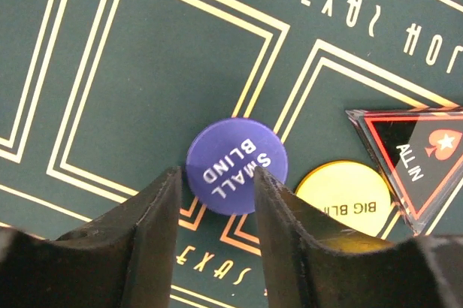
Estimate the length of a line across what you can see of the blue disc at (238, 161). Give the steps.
Physical span ≈ 4.7 cm
Edge pixels: (199, 199), (271, 129)
Span in the image = √((271 − 199)² + (199 − 129)²) = 100 px
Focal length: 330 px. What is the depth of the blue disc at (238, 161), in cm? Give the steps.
Distance = focal length × physical span ÷ span in the image = 330 × 4.7 ÷ 100 = 15.5 cm
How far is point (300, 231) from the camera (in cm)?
7.7
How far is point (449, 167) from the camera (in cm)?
15.0
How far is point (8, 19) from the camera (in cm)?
13.9
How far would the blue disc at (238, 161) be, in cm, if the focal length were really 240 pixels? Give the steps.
Distance = focal length × physical span ÷ span in the image = 240 × 4.7 ÷ 100 = 11.3 cm
